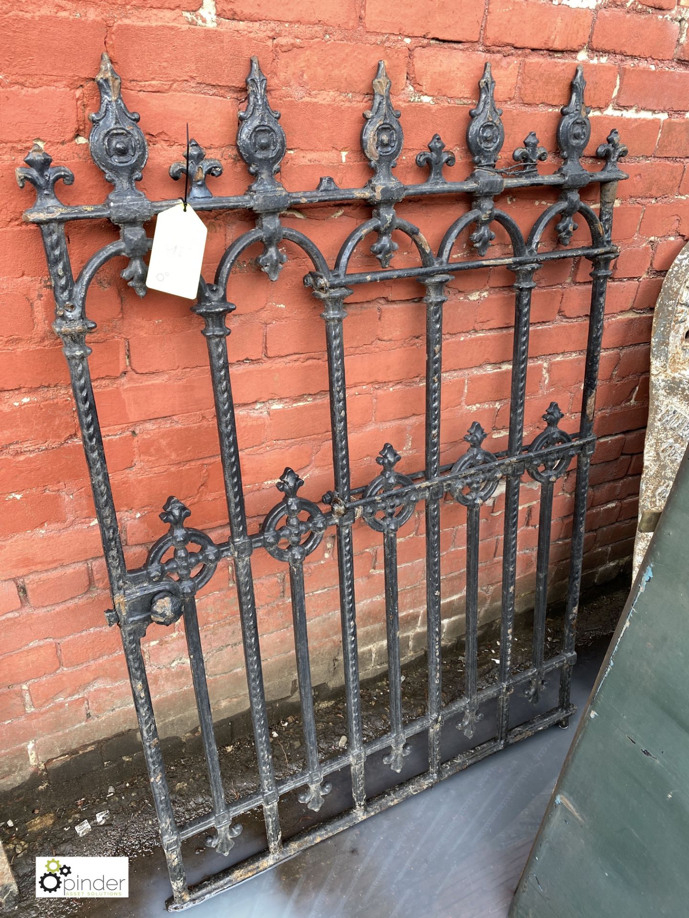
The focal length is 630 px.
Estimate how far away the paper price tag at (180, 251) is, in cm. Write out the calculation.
Edges: (188, 205), (171, 294)
True size ≈ 15.8 cm
Size in pixels = √((188 - 171)² + (294 - 205)²) = 91 px
Depth = focal length · true size / size in pixels = 630 · 15.8 / 91 = 109.4 cm
